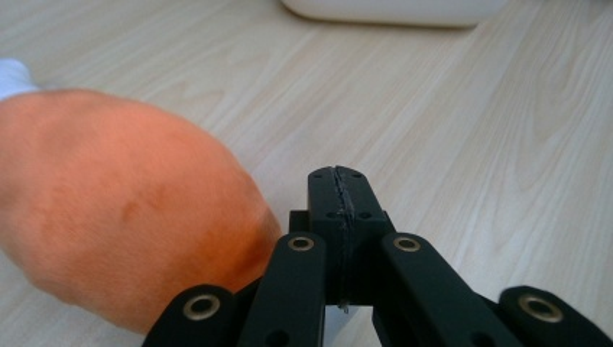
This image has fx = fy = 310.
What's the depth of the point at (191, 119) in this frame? I'd estimate 0.173 meters.
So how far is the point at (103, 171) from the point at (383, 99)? The distance is about 0.154 meters.
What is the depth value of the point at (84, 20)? 0.200 meters or so.
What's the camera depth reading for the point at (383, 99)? About 0.194 meters.
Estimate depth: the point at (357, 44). Its depth is about 0.216 meters.
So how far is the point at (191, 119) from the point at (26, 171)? roughly 0.084 meters
